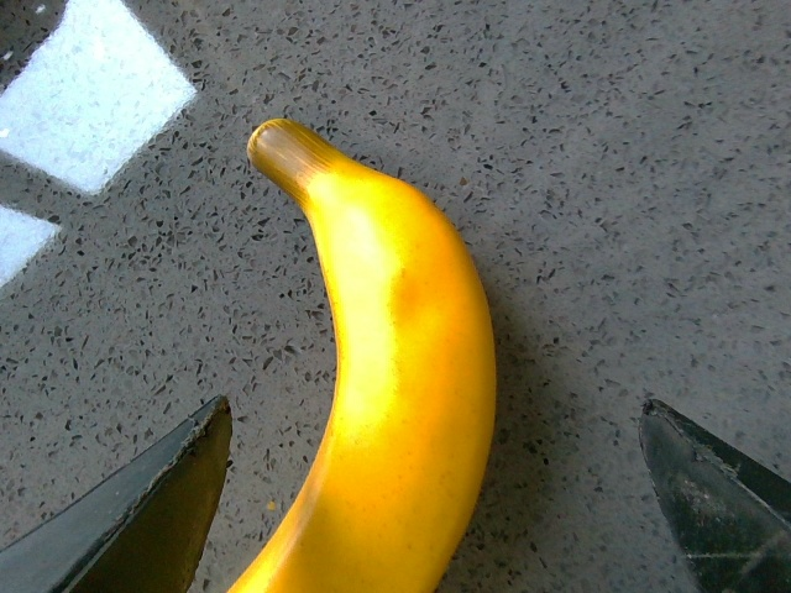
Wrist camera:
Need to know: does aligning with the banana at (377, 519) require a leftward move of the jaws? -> Yes
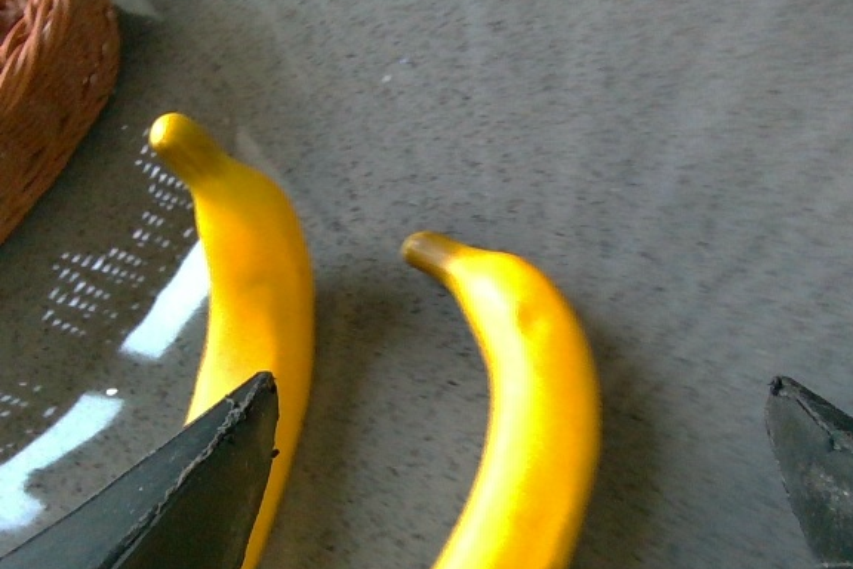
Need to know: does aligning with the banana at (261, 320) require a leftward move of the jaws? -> Yes
